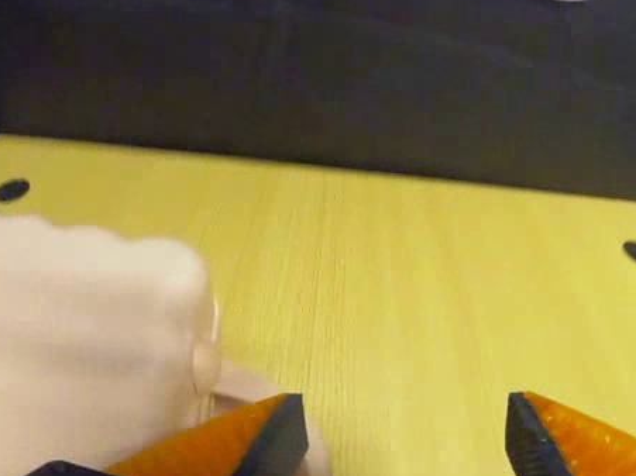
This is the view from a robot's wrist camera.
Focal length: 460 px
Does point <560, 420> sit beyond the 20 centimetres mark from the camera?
Nope.
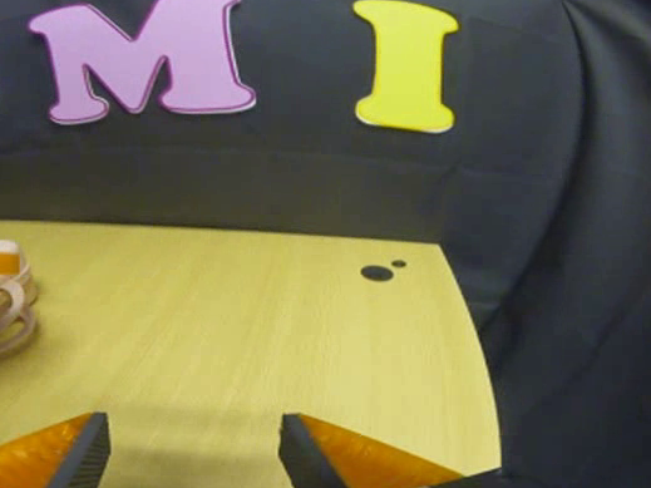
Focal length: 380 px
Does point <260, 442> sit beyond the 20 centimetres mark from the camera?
Yep.
